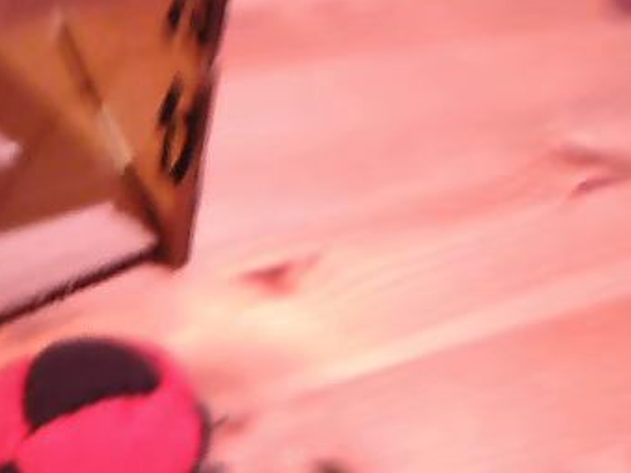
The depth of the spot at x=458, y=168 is 12.8 in.
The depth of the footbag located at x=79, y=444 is 6.3 in.
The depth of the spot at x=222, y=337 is 9.7 in.
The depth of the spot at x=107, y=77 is 9.5 in.
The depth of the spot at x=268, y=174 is 11.8 in.
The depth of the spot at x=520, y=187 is 12.8 in.
